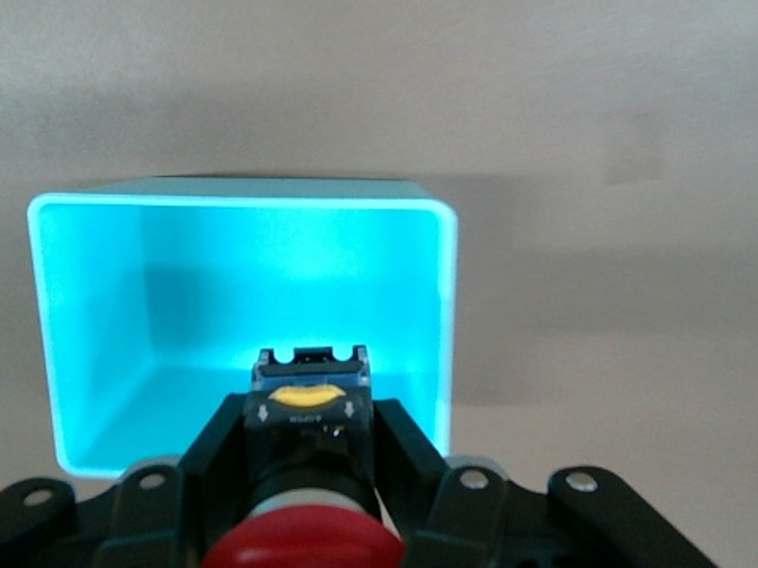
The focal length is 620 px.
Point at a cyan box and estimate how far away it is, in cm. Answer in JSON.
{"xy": [171, 276], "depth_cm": 28.1}
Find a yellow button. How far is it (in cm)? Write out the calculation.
Pixel: (288, 394)
Edge pixels: (269, 398), (344, 395)
Size in the image = √((344 − 269)² + (398 − 395)²) = 75 px
Physical size ≈ 1.6 cm
Depth = focal length × physical size ÷ size in the image = 620 × 1.6 ÷ 75 = 13.2 cm
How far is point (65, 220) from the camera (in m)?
0.220
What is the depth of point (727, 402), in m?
0.280
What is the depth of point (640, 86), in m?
0.254
